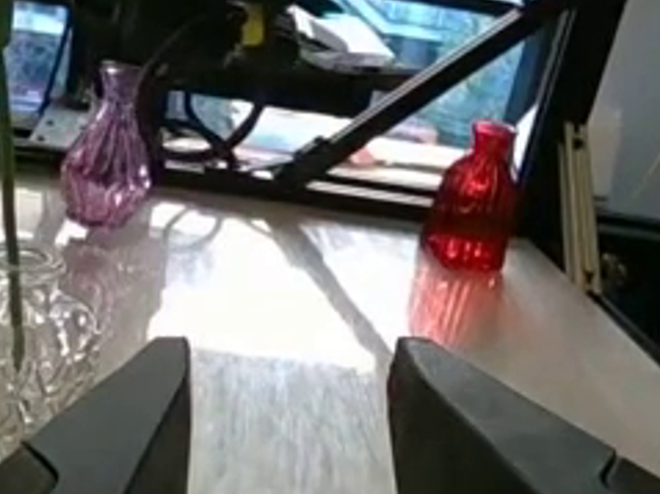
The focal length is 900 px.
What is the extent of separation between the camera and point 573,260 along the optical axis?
2.537ft

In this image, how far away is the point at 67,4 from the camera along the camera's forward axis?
1.699ft

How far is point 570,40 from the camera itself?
781 mm

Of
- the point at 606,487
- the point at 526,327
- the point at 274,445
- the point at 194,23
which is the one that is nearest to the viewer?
the point at 606,487

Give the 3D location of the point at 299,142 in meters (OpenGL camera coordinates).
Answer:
(-0.031, 0.099, -0.841)

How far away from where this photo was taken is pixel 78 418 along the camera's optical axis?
0.260ft

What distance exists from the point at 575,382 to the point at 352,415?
6.83 inches

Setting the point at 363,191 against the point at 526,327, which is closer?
the point at 526,327

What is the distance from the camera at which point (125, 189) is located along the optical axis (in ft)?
1.955

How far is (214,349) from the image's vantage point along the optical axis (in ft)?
1.692

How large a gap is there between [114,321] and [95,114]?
0.501ft

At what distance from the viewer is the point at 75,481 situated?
6.7cm

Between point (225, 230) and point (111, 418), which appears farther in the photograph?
point (225, 230)

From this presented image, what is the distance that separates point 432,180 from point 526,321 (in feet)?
0.795

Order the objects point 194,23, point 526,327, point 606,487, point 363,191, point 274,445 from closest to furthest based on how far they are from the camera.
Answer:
1. point 606,487
2. point 274,445
3. point 194,23
4. point 526,327
5. point 363,191

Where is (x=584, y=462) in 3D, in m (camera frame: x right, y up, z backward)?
(0.020, -0.017, -0.075)

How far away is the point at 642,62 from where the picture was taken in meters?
3.361

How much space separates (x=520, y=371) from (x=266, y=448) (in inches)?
8.33

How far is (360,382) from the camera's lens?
0.520 meters

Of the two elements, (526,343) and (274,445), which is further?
(526,343)

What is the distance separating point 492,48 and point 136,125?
0.333 m

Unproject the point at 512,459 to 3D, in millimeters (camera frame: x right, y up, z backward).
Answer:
(14, -17, -75)

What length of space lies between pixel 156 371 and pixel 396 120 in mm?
703
